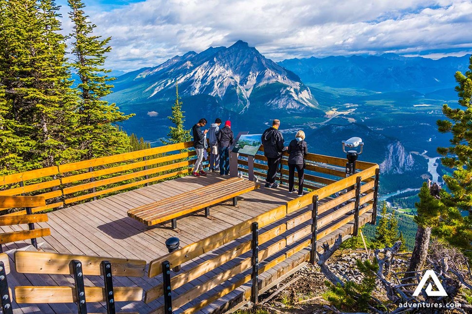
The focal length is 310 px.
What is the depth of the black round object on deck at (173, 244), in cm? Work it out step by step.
Edges: (172, 236), (172, 252)
Actual span: about 25.0 cm
Apparent span = 252 - 236 = 16 px
Distance = focal length * actual span / apparent span = 310 * 25.0 / 16 = 484.4 cm
